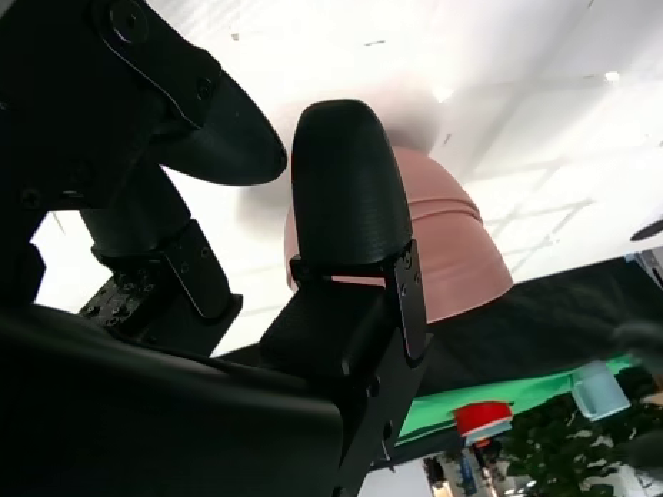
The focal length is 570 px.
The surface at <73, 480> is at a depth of 5.8 centimeters.
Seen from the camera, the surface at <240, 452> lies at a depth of 7.4 centimeters.
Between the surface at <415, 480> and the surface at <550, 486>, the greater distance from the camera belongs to the surface at <550, 486>.
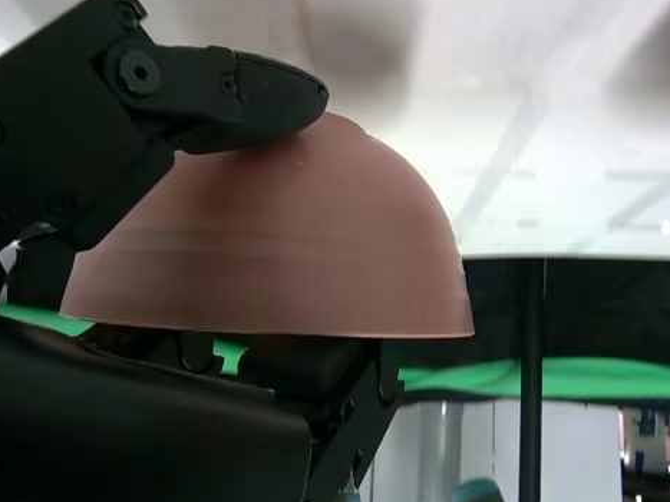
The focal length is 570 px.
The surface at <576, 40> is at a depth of 19.2 centimeters.
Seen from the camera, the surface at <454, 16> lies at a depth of 18.1 centimeters.
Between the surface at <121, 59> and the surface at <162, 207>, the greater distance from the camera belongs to the surface at <162, 207>.
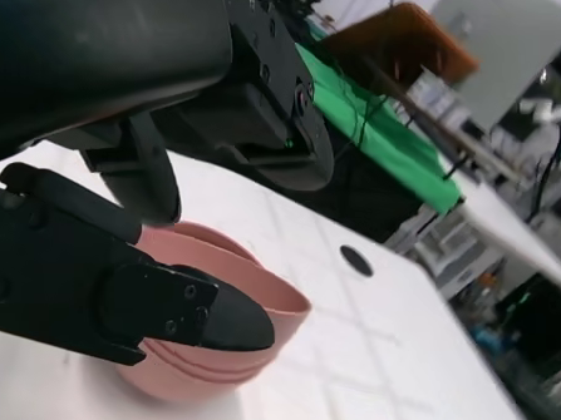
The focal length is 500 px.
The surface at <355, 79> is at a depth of 118.7 centimeters.
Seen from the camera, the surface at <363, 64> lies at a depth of 115.0 centimeters.
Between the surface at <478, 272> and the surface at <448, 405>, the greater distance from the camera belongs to the surface at <478, 272>.
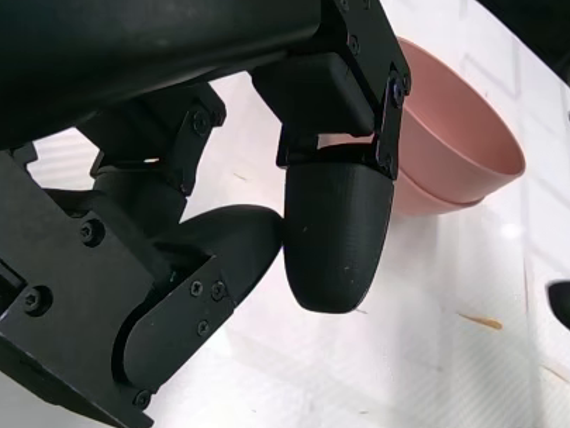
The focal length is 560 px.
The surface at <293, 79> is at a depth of 12.2 centimeters.
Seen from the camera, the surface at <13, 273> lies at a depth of 8.0 centimeters.
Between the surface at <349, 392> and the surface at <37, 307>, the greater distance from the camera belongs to the surface at <349, 392>.
